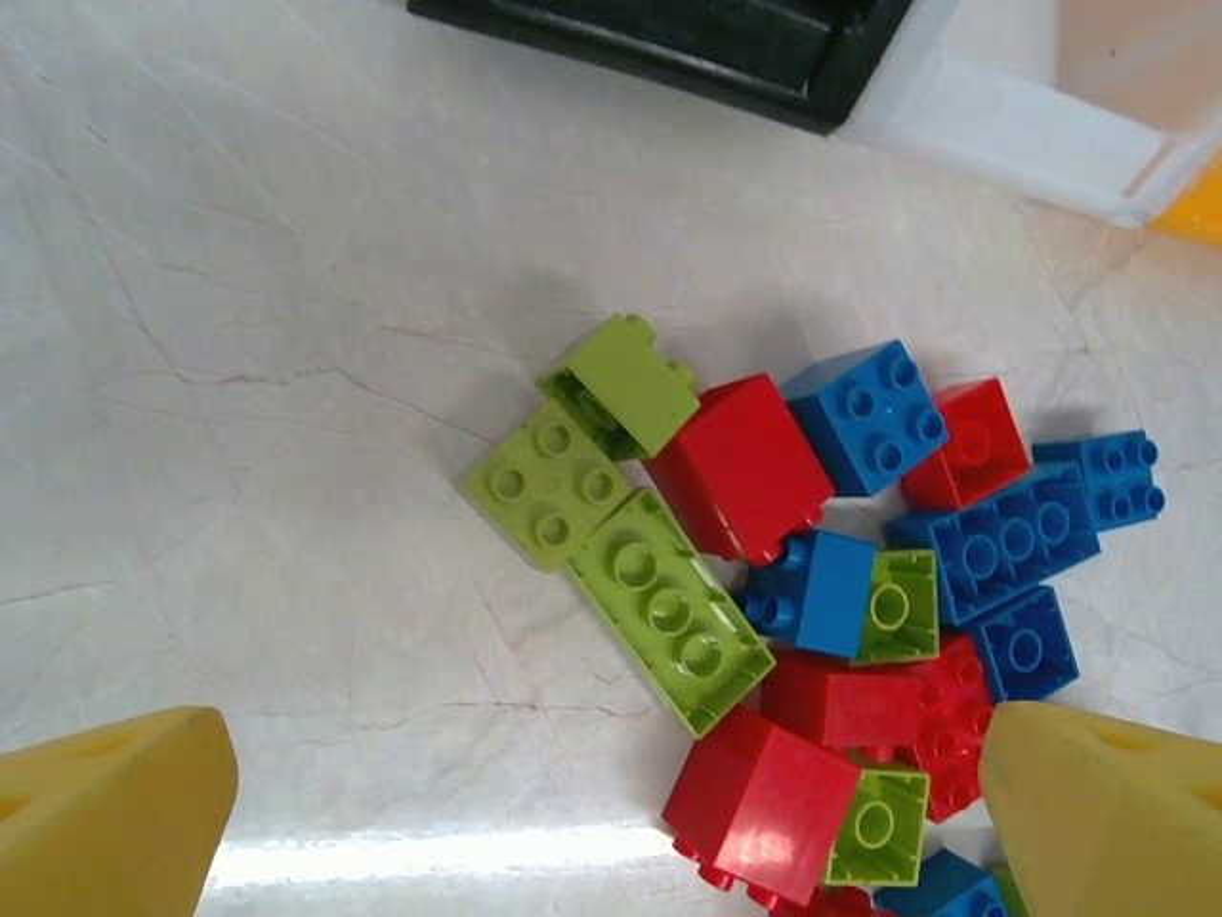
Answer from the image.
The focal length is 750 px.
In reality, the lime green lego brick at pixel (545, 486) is 31 mm wide.
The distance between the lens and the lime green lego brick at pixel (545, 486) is 189 mm.
